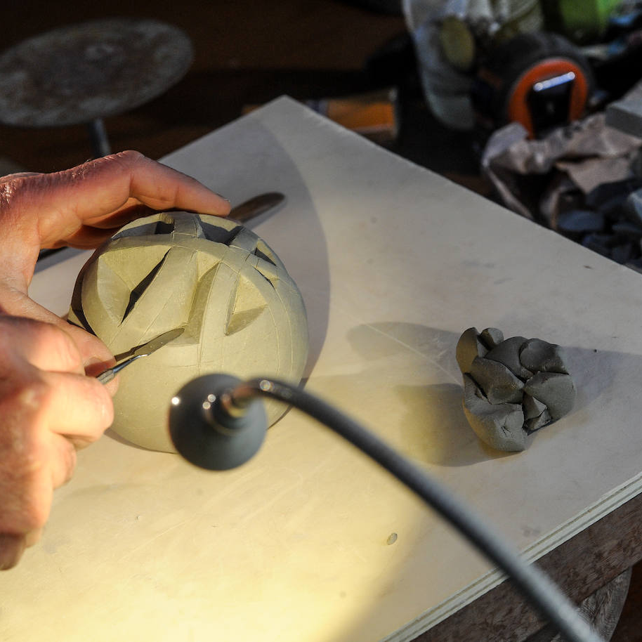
camera distance the point at (241, 156) minus the carved stone sphere at (197, 301) ... 0.26 meters
the metal carving tool at (140, 353) depth estimate ... 0.53 meters
the metal carving tool at (140, 353) distance from the carved stone sphere at (197, 301) ... 0.04 meters
depth of the point at (299, 166) ... 0.78 meters
the point at (239, 435) distance from lens ... 0.42 meters
camera range to the point at (188, 269) ... 0.55 meters
estimated 3D distance, the point at (241, 156) to the point at (239, 435) ... 0.42 meters
